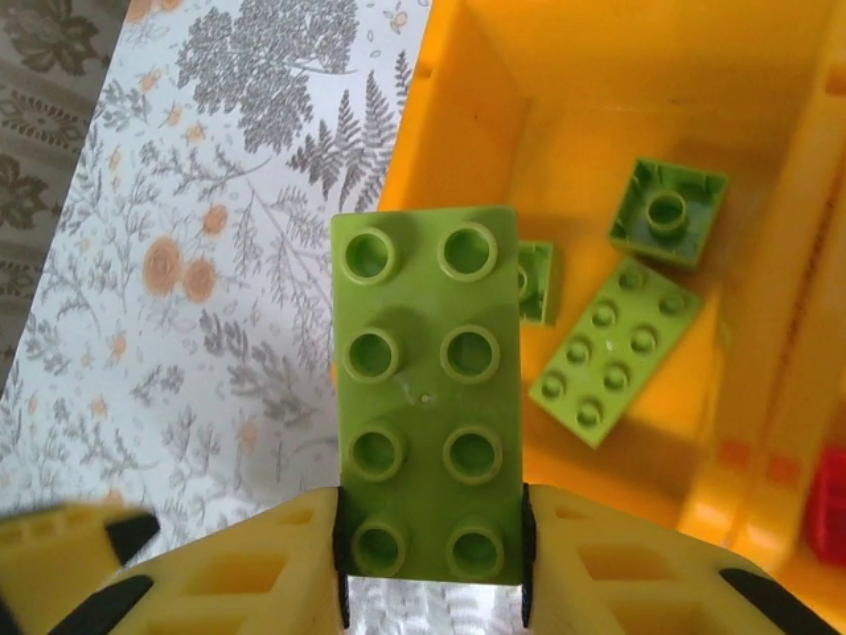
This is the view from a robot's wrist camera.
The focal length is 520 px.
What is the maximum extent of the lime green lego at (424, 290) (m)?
0.061m.
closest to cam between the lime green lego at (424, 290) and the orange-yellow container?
The lime green lego.
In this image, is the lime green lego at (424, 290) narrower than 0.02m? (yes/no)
No.
